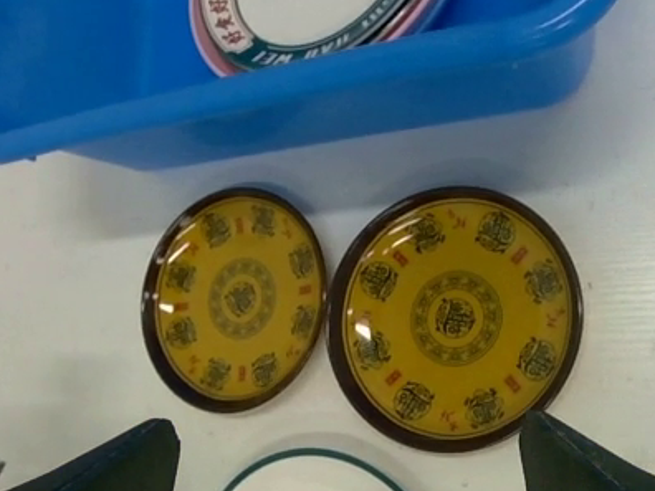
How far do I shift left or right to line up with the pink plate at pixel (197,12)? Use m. Something like 0.109 metres left.
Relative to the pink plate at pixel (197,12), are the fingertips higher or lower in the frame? The fingertips are lower in the frame.
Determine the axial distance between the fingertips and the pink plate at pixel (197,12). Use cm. That'd be 37.0 centimetres.
